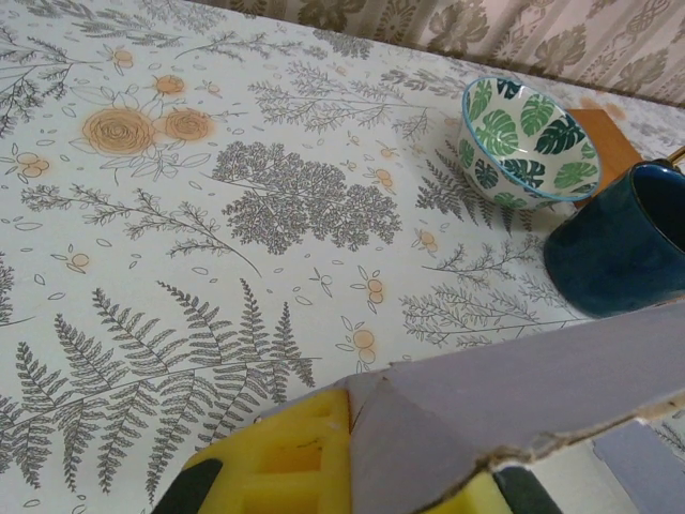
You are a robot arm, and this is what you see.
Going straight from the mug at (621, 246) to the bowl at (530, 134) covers 13.8 cm.
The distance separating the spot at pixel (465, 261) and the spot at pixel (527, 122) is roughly 15.0 cm.
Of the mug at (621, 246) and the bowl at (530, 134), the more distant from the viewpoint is the bowl.
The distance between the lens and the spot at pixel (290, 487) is 5.9 cm.
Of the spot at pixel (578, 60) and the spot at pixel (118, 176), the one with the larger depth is the spot at pixel (578, 60).
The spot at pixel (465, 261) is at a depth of 30.0 cm.
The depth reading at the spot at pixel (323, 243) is 26.8 cm.
